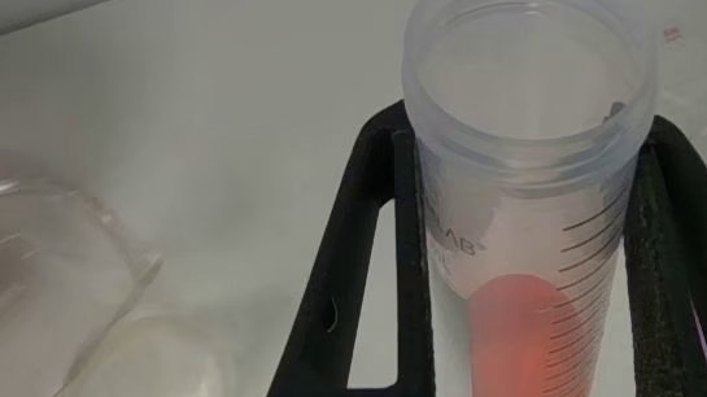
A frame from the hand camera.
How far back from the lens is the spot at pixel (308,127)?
~39.1 cm.
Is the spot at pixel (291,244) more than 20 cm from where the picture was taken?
Yes.
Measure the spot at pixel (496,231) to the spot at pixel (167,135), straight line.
~31.2 cm.
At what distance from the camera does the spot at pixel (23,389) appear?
~36.1 cm.
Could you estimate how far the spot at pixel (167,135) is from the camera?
~40.4 cm.
